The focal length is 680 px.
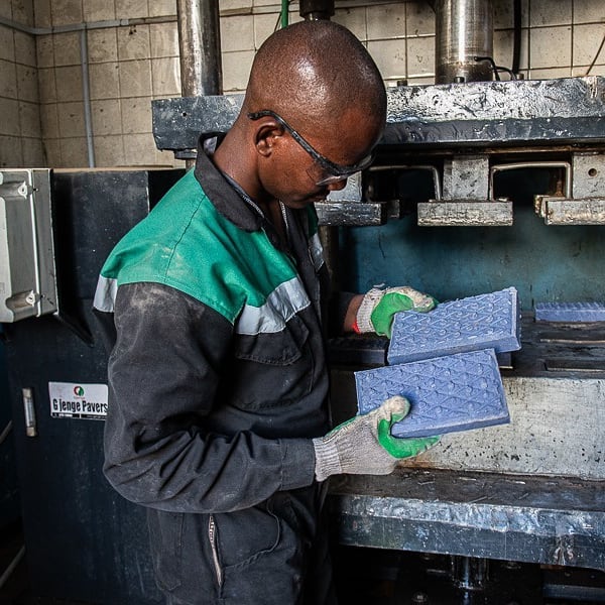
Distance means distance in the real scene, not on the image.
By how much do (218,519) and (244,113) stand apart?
748 millimetres

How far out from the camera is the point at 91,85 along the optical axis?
3.20 m

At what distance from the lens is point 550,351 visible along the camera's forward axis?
1.80 metres

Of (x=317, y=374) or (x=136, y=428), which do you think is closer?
(x=136, y=428)

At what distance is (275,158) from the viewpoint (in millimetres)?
1188

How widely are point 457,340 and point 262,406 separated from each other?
436 millimetres

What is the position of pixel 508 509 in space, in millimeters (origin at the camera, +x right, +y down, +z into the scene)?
(448, 450, 1477)

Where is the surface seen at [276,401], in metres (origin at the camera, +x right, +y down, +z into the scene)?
(-0.05, 0.19, 1.30)

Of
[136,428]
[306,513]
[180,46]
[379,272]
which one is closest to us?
[136,428]

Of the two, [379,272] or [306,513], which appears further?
[379,272]

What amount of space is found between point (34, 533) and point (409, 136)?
64.9 inches

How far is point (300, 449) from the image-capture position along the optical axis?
1.22 metres

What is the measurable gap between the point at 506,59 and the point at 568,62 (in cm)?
24

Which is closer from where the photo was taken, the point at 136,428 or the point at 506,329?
the point at 136,428

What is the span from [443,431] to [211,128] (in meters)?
0.88

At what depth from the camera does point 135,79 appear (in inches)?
123

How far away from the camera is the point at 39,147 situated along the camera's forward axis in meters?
3.30

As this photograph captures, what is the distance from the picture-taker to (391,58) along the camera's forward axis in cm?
281

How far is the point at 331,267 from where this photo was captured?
2.39 metres

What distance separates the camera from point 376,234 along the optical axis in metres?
2.75

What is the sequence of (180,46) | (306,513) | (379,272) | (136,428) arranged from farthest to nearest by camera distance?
(379,272) → (180,46) → (306,513) → (136,428)

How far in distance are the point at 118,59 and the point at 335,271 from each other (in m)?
1.55

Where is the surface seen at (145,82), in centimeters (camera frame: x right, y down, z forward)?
(-72, -101, 312)
